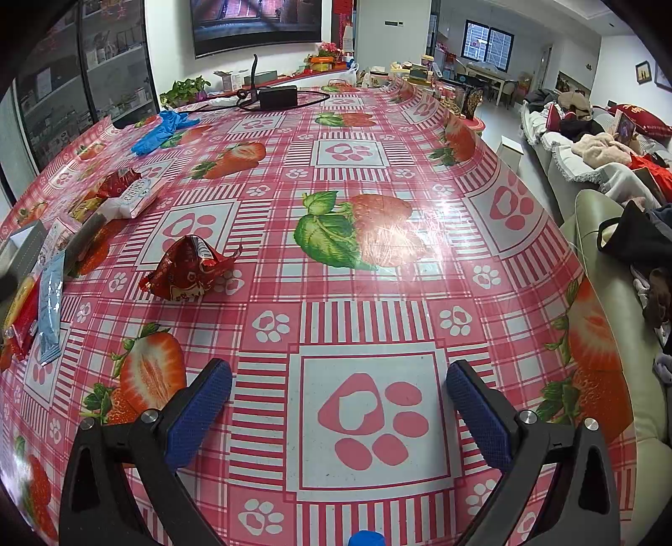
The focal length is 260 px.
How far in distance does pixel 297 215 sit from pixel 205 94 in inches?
89.10

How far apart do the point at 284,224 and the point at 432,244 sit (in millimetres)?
100

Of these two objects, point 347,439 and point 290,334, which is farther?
point 290,334

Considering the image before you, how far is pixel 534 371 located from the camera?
101 mm

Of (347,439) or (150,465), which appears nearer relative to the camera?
(150,465)

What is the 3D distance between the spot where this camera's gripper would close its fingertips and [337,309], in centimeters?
2.5

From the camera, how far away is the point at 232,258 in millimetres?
139

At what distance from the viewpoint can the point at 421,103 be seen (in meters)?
0.306

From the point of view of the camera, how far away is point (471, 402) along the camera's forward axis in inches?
3.23

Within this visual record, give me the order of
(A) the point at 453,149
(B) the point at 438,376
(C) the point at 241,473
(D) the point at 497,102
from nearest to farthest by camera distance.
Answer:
(C) the point at 241,473 < (B) the point at 438,376 < (A) the point at 453,149 < (D) the point at 497,102

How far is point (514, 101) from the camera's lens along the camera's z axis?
11.765 feet

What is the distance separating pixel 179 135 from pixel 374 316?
1.394ft

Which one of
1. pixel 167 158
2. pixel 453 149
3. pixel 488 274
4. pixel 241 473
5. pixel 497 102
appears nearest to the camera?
pixel 241 473

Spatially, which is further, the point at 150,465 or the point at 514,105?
the point at 514,105

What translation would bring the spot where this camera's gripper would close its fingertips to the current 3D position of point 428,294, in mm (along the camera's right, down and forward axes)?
(48, -32, 8)

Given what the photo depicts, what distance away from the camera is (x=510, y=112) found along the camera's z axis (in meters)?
3.063

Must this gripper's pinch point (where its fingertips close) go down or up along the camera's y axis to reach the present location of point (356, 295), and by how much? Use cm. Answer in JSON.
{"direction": "up", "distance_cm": 3.2}

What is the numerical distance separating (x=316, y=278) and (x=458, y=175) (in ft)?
0.538

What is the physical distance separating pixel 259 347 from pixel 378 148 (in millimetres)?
234

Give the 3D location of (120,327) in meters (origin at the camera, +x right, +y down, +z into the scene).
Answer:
(-0.138, 0.026, 0.119)

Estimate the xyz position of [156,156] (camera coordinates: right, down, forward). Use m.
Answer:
(-0.259, -0.184, 0.266)

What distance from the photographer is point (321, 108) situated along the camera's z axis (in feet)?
1.156

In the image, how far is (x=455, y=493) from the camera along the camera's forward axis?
7.6 cm

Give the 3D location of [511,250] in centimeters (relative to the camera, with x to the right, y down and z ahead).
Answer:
(11.3, -2.4, 14.2)

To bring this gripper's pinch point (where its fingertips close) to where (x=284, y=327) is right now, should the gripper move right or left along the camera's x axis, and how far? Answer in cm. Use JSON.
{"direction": "left", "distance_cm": 2.8}

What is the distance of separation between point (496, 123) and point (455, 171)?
11.442ft

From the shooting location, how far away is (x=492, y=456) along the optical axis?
6.1 centimetres
